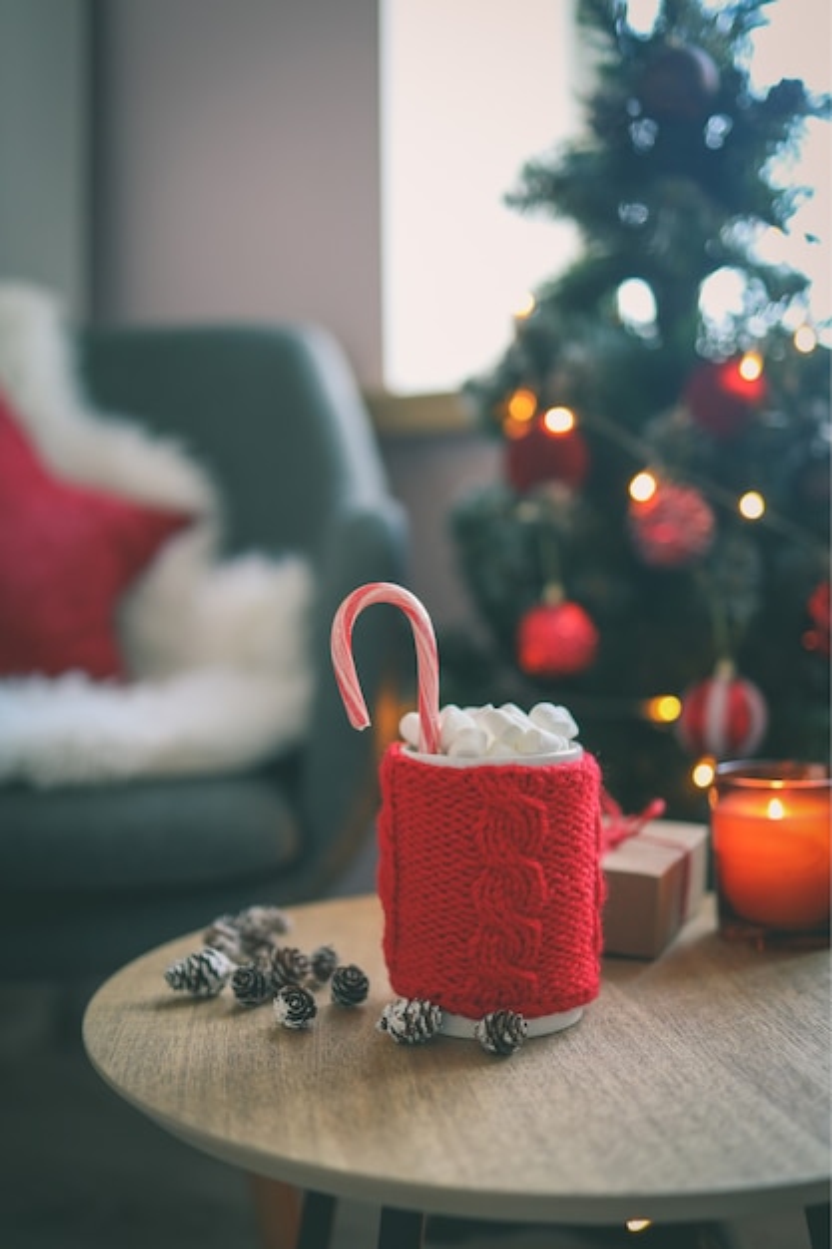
The distance from the camera to the red bauble at 723,717 is 1.218 metres.
The true width of the gift box at 653,886 is 0.069 metres.
The span of the candy cane at 421,657 from edge to edge is 0.048 metres.
A grasp on the red bauble at 723,717 requires a jaw opening of about 0.060 metres.
